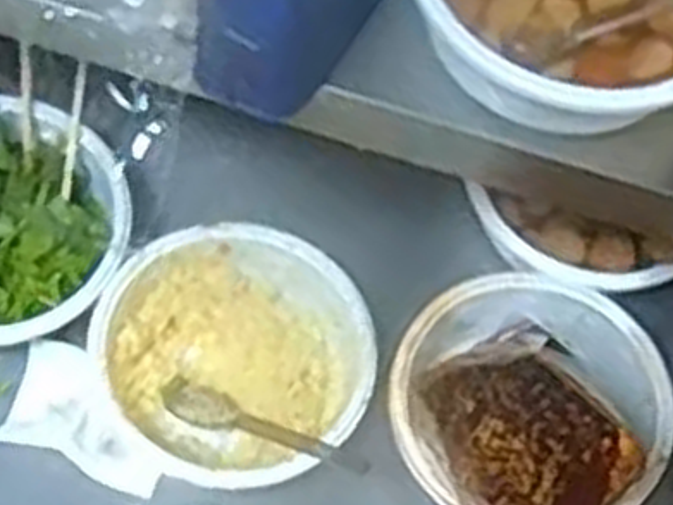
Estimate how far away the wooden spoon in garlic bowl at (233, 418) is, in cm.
81.3
